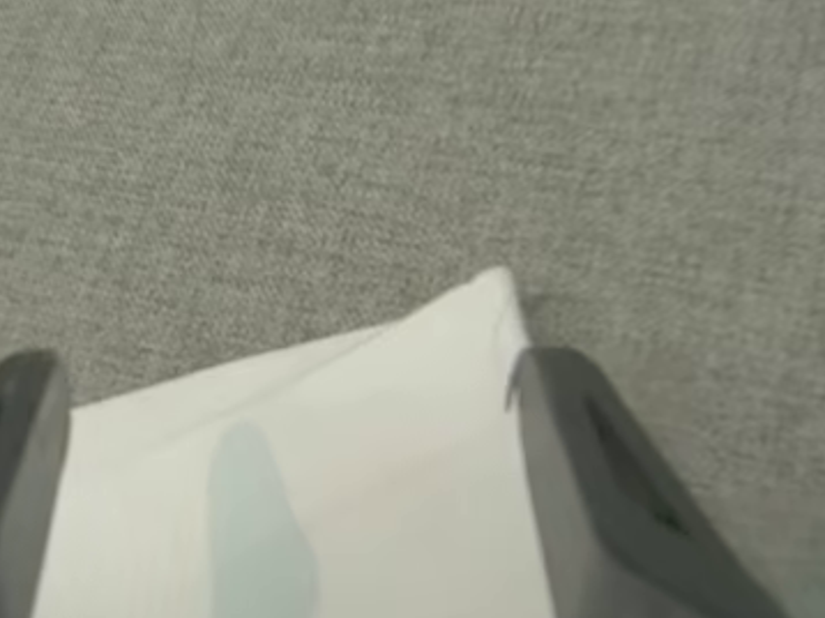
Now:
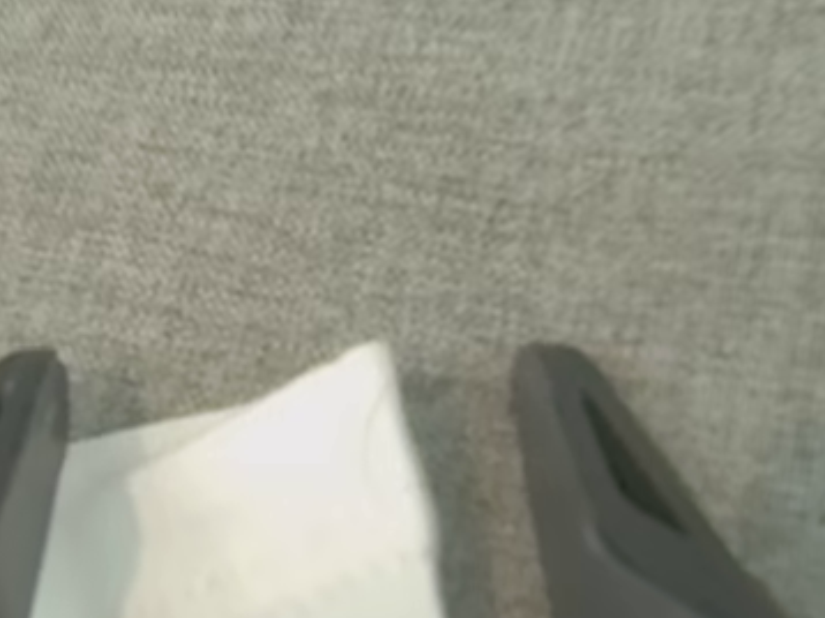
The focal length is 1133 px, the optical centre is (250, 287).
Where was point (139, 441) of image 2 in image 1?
[319, 354]
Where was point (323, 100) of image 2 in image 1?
[457, 105]
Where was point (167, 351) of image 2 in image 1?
[329, 288]
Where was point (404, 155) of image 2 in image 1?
[520, 147]
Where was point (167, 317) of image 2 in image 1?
[333, 261]
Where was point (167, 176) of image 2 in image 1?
[334, 160]
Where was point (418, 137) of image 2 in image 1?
[530, 133]
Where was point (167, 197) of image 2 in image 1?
[335, 176]
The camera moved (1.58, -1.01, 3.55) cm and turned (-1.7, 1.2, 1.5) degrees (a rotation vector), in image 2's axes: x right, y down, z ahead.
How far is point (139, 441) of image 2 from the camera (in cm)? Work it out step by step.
Same point in image 1: (319, 354)
Lens distortion: small
Corrected for the turn = (319, 354) rotated by (1.7, -1.2, -1.5) degrees = (296, 319)
Shift in x = 296 - 139 = 157 px
Pixels from centre = 296 - 250 = 46 px
Depth = (focal length * move right - pixels from centre * move ahead) / shift = (1133 * 1.58 - 46 * 3.55) / 157 = (1790.14 - 163.3) / 157 = 1626.84 / 157 = 10.4 cm
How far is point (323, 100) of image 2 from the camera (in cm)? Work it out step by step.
Same point in image 1: (457, 105)
Lens distortion: small
Corrected for the turn = (457, 105) rotated by (1.7, -1.2, -1.5) degrees = (428, 66)
Shift in x = 428 - 323 = 105 px
Pixels from centre = 428 - 250 = 178 px
Depth = (focal length * move right - pixels from centre * move ahead) / shift = (1133 * 1.58 - 178 * 3.55) / 105 = (1790.14 - 631.9) / 105 = 1158.24 / 105 = 11.0 cm
